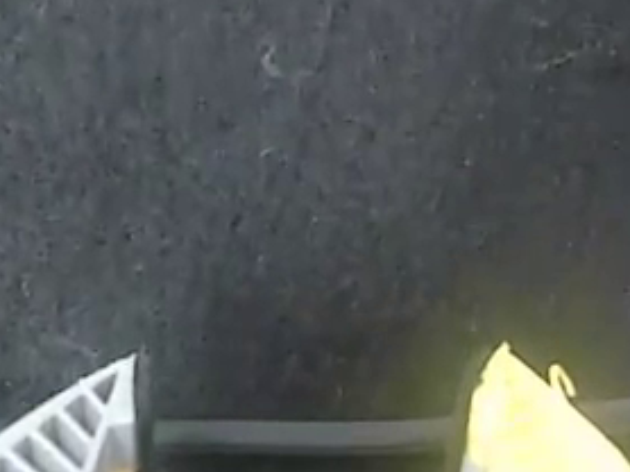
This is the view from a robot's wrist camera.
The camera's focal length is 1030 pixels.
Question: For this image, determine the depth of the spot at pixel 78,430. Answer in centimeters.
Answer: 10.8 centimeters from the camera.

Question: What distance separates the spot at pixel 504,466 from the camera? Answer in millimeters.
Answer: The spot at pixel 504,466 sits about 106 millimeters away.

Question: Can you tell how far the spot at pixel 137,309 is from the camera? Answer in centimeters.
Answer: Somewhere near 14.0 centimeters.

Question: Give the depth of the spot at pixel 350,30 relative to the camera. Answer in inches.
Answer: That's 5.8 inches.

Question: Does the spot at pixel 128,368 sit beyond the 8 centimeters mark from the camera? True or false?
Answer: True.

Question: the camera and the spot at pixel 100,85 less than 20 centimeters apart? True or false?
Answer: True.

